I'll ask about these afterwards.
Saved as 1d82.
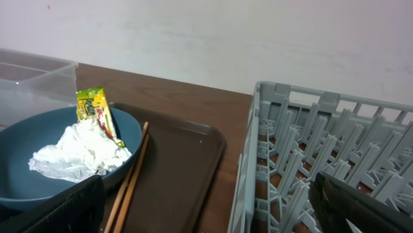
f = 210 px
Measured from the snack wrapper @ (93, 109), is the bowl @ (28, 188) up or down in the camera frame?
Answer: Down.
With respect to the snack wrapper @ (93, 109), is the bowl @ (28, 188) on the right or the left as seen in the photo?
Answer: Left.
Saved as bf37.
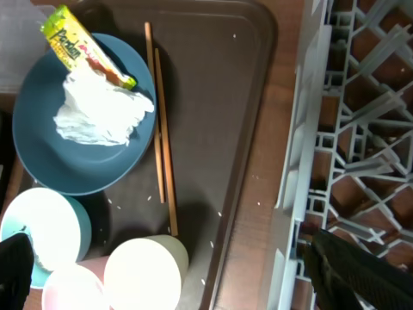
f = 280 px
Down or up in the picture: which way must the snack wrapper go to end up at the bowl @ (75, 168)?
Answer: Down.
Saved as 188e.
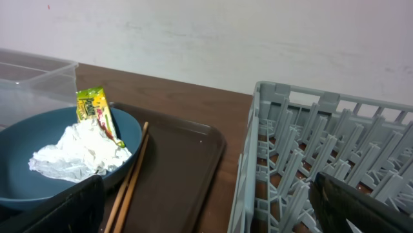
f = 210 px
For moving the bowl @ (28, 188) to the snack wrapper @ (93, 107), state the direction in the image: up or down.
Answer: Up.
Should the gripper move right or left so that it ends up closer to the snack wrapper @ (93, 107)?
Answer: Left.
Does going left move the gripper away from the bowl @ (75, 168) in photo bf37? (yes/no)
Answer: No.
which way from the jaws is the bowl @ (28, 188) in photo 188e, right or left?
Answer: Left.
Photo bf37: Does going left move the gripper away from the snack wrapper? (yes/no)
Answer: No.
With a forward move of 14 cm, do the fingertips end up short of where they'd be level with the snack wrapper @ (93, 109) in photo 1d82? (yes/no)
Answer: Yes.
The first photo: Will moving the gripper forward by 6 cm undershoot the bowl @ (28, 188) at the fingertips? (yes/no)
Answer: Yes.
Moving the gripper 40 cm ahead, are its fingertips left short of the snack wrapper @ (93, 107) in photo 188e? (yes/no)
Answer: No.
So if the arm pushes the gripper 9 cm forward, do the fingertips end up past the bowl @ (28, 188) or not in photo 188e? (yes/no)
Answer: No.
